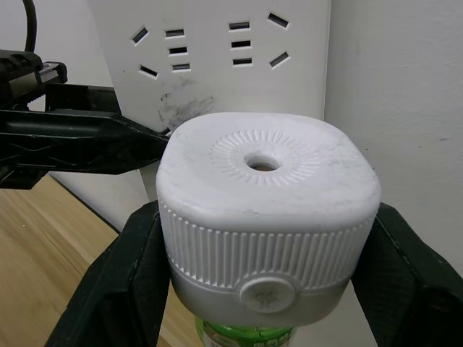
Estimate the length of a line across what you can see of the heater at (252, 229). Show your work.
True size ~ 5.0 cm
Endpoints: (162, 229), (370, 229)
Size in the image = 370 - 162 = 208 px
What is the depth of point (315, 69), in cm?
10.5
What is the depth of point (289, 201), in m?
0.06
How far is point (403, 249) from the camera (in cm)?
6.5
